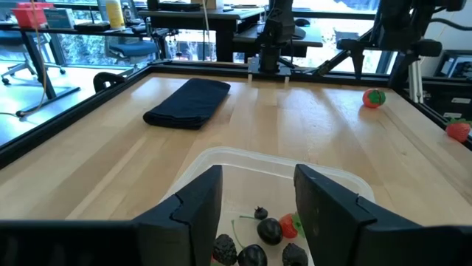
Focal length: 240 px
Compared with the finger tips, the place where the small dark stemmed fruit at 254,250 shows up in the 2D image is lower.
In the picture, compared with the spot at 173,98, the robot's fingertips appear lower.
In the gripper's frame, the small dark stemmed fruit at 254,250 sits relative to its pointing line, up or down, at 0.117 m down.
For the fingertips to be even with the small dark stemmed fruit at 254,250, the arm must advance 0.071 m.
